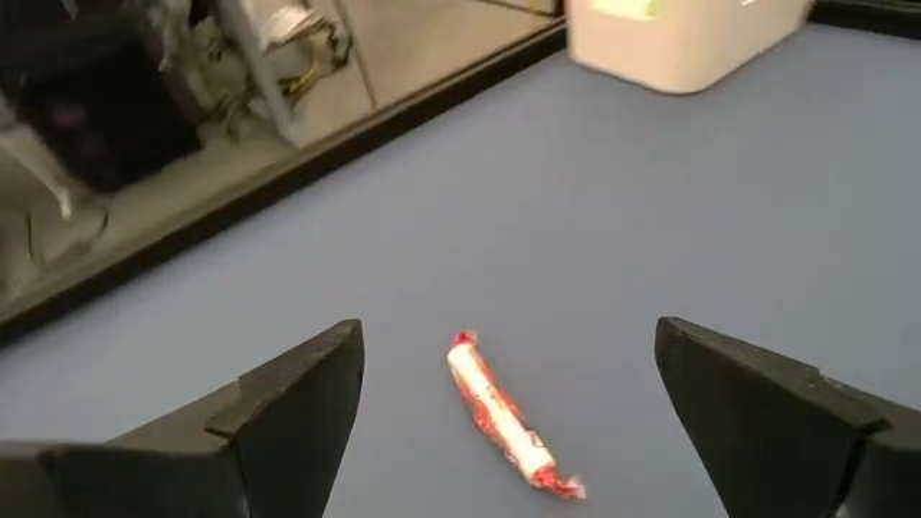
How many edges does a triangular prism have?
A triangular prism has nine edges.
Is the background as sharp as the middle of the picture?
No, the background at the top looks noticeably blurrier.
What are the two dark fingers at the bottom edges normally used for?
They're gripper fingers, normally used for grasping and picking things up.
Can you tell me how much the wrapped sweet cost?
No, I can't tell its price from the photo.
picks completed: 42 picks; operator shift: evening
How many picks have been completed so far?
42 picks have been completed.
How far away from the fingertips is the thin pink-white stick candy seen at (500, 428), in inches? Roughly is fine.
3
